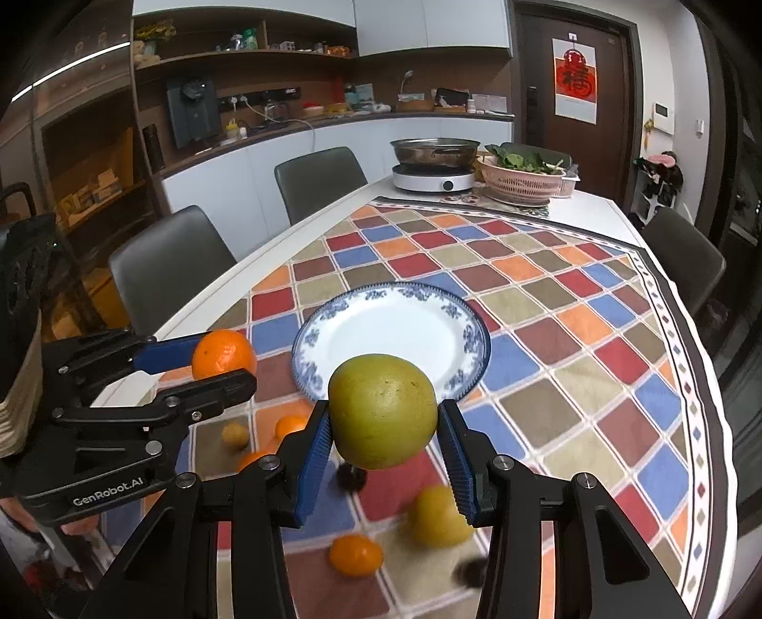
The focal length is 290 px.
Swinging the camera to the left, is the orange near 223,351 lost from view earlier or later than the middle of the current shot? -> later
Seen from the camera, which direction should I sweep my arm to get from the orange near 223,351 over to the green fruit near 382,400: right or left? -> right
